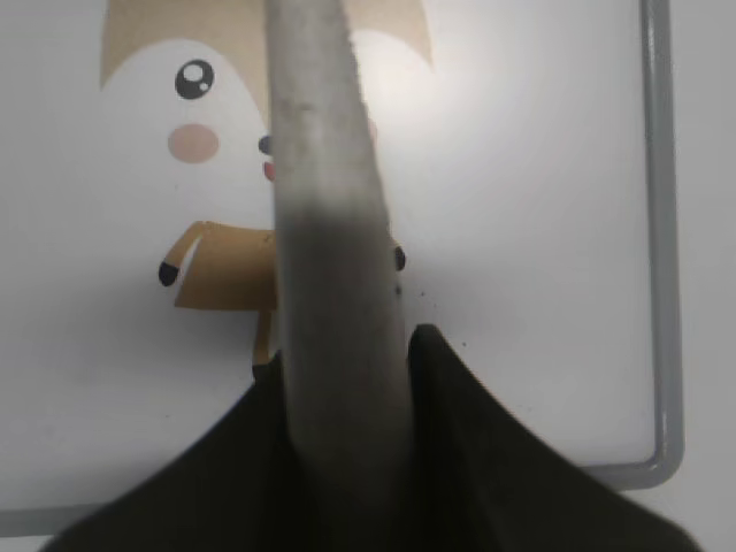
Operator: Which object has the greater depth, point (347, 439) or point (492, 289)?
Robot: point (492, 289)
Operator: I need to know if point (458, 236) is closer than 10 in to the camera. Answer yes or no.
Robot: yes
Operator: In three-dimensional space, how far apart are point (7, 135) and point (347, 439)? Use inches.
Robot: Somewhere around 5.3 in.
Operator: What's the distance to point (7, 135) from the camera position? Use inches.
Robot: Its depth is about 6.1 in.
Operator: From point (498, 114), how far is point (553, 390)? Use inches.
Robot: Roughly 3.2 in.
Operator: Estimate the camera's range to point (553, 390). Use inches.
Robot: Maybe 6.6 in.
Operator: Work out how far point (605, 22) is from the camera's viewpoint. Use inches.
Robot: The depth is 6.2 in.
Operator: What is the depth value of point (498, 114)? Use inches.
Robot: About 6.3 in from the camera.
